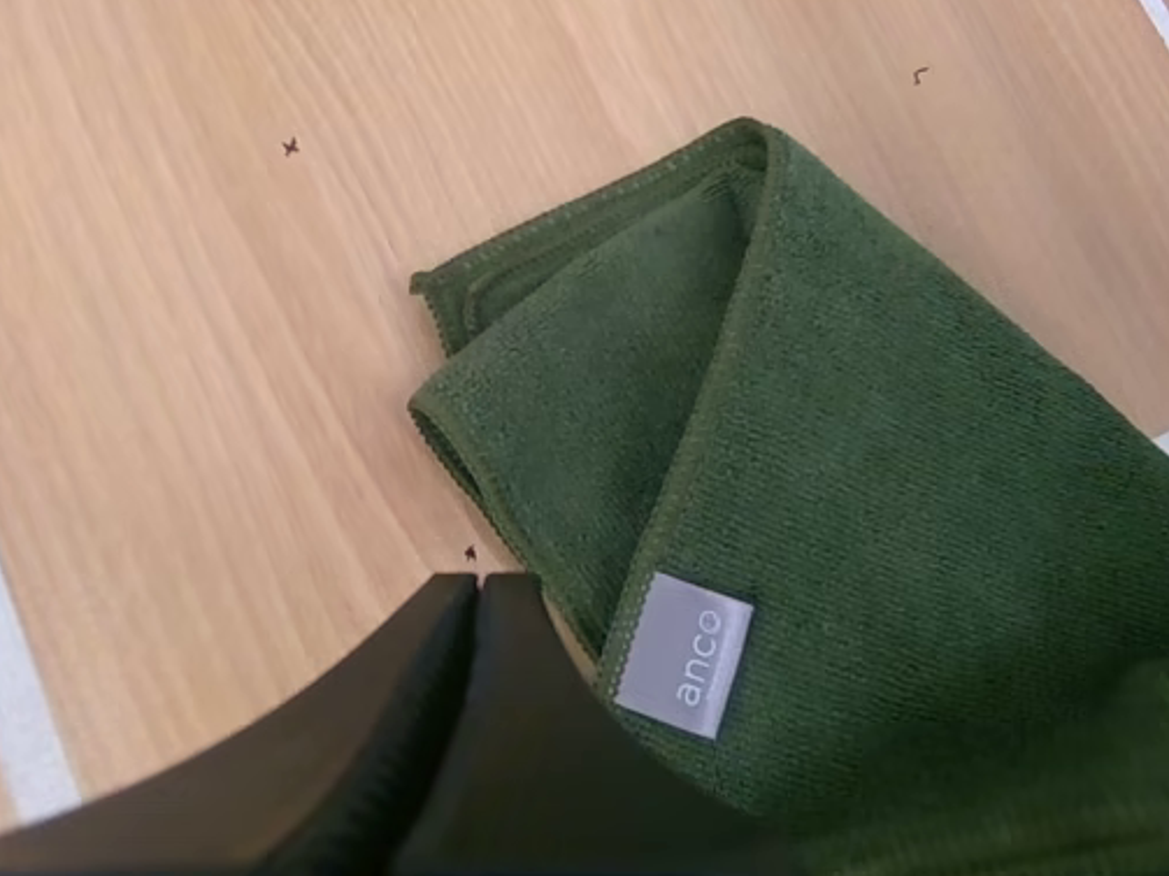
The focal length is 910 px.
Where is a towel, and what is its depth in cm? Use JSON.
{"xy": [716, 382], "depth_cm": 22.6}
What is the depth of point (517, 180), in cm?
26.5
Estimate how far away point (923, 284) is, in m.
0.25
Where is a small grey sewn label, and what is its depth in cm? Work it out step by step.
Location: (686, 649)
Edge pixels: (663, 721), (706, 591)
Size in pixels = sqrt((706 - 663)^2 + (721 - 591)^2) = 137 px
True size ≈ 3.1 cm
Distance = focal length * true size / size in pixels = 910 * 3.1 / 137 = 20.6 cm
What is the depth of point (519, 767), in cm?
6.8
